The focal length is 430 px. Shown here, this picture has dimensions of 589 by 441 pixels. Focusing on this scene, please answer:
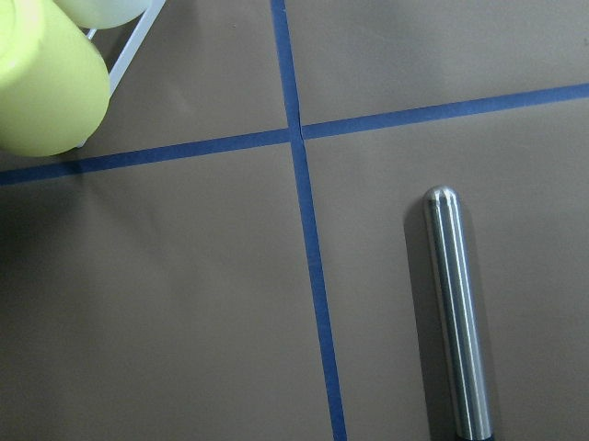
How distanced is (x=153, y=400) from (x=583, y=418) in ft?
1.034

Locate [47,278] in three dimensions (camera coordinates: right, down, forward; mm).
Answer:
(-180, 41, 310)

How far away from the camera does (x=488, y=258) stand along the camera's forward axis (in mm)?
303

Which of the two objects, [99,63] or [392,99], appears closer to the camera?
[99,63]

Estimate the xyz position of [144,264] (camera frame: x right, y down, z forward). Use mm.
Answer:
(-109, 30, 308)

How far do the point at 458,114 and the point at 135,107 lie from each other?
0.226 m

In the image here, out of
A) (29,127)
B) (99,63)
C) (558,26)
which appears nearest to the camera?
(29,127)

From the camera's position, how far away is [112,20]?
8.47 inches

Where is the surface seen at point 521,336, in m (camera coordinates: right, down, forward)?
(0.162, 0.082, 0.306)

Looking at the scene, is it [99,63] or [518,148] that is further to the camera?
[518,148]

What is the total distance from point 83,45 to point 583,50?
1.026ft

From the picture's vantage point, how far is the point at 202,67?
298 mm

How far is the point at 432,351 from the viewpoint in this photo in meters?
0.308

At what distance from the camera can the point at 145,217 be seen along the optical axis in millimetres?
306

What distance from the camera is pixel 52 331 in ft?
1.026

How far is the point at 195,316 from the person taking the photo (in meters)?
0.310

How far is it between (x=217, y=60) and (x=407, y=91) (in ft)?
0.437

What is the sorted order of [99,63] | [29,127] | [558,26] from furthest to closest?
[558,26] > [99,63] > [29,127]

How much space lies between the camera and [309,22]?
295mm

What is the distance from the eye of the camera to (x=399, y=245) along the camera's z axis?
30.4 centimetres

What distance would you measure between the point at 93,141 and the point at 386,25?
0.724ft

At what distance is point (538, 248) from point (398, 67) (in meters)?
0.161

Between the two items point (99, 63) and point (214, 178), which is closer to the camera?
point (99, 63)
